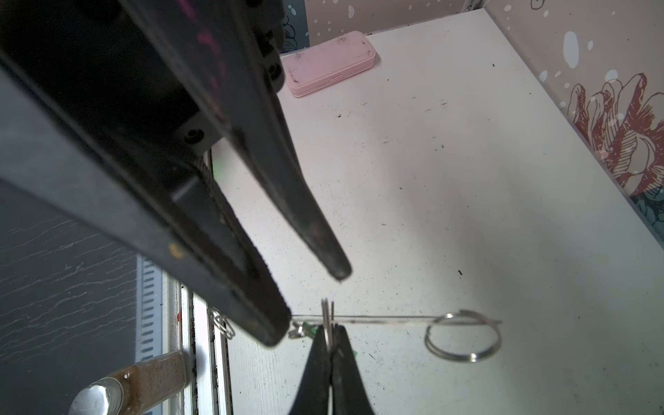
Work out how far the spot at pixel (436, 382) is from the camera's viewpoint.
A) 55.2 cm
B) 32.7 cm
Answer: B) 32.7 cm
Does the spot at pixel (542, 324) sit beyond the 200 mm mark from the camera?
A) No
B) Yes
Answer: B) Yes
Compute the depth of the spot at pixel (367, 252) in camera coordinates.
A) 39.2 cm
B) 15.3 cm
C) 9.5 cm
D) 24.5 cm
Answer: A) 39.2 cm
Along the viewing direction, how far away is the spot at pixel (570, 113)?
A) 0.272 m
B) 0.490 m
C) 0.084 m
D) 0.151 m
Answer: B) 0.490 m
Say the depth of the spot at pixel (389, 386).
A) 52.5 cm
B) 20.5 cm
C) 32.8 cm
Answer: C) 32.8 cm
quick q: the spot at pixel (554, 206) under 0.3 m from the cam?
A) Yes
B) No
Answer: B) No
